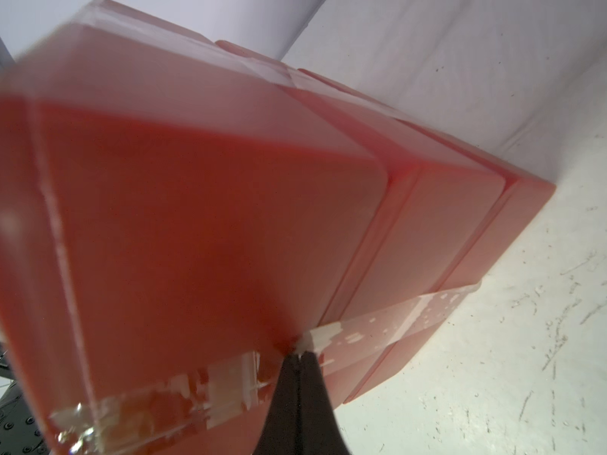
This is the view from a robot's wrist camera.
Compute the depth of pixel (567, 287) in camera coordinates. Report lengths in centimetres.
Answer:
15.2 centimetres
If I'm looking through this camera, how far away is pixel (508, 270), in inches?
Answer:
6.9 inches
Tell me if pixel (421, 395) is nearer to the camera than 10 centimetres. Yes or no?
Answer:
No
